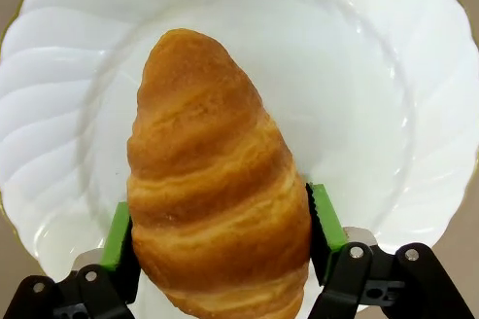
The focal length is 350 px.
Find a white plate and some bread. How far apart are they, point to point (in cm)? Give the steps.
White plate: at (341, 21), depth ≈ 12.3 cm
Bread: at (218, 197), depth ≈ 10.7 cm
Offset in the image plane ≈ 7.8 cm
Depth offset = 12.3 − 10.7 = 1.6 cm
Distance = √(offset in the image plane² + depth offset²) = √(7.8² + 1.6²) = 8.0 cm
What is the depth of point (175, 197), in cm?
10.9
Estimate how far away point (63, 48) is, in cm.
12.1
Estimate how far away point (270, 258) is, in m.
0.107
